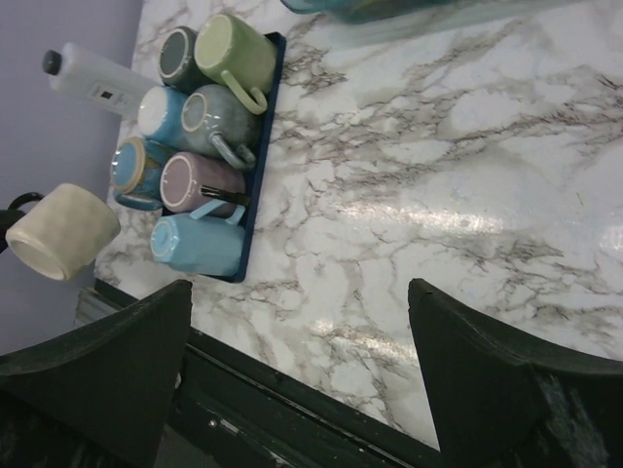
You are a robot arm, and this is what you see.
Query: In this image, is the blue mug near (x=196, y=243) narrower than 11 inches? Yes or no?
Result: Yes
Query: How far into the scene is the blue tray, counting from the camera in inches? A rough figure will do. Say it as you would aloud.
Result: Twenty-one inches
